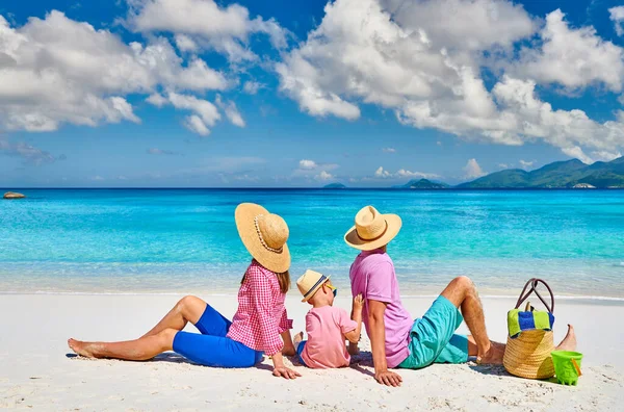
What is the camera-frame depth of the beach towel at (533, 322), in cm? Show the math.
Edges: (507, 325), (554, 316)
Actual size across the line of sight ~ 39.4 cm
Size in pixels = sqrt((554 - 507)**2 + (325 - 316)**2) = 48 px
Focal length ~ 500 px
Depth = focal length * actual size / size in pixels = 500 * 39.4 / 48 = 410.4 cm
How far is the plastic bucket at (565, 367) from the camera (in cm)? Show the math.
Edges: (567, 350), (567, 385)
Actual size across the line of sight ~ 27.9 cm
Size in pixels = 385 - 350 = 35 px
Depth = focal length * actual size / size in pixels = 500 * 27.9 / 35 = 398.6 cm
